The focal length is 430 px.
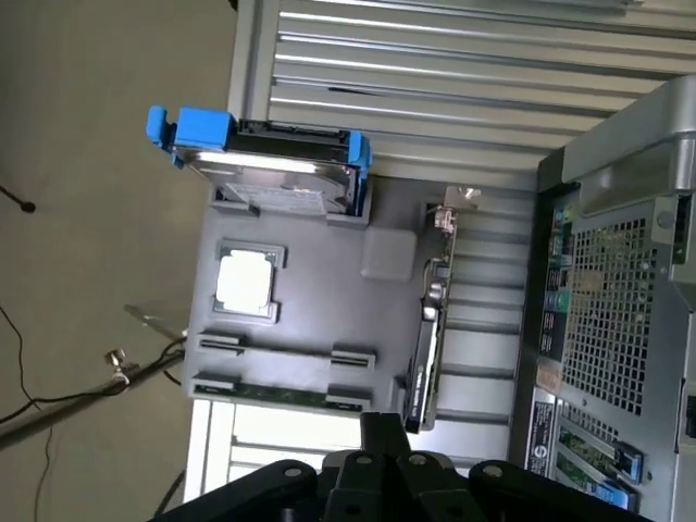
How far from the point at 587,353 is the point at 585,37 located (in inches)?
11.29

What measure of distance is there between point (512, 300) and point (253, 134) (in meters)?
0.266

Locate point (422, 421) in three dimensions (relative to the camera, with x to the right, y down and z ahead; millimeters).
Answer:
(52, 107, 293)

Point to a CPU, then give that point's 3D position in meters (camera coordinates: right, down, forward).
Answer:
(247, 281), at (-0.082, 0.012, 0.351)

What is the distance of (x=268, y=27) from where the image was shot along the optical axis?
0.382 metres

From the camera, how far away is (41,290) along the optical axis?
124.3cm

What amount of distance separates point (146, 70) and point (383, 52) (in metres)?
1.150

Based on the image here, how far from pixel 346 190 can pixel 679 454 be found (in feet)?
0.710

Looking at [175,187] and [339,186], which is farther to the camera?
[175,187]

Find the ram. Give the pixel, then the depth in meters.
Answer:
[281, 393], 0.356 meters

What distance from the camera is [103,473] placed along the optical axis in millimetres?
1211

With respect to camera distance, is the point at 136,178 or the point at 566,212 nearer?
the point at 566,212

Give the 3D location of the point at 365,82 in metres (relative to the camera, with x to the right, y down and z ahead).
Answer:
(0.017, -0.165, 0.383)

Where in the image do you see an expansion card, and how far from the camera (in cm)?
[426, 327], 28.8 cm

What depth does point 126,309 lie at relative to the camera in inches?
48.34

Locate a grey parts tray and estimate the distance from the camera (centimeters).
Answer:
(327, 283), 36.5 centimeters

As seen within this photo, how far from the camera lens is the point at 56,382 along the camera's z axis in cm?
122.7

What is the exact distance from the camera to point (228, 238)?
36.5 cm

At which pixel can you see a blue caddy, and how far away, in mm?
(273,163), 222 mm

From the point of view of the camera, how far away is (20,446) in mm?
1222

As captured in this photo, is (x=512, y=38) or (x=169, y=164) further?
(x=169, y=164)

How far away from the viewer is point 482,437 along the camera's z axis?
37.0 cm
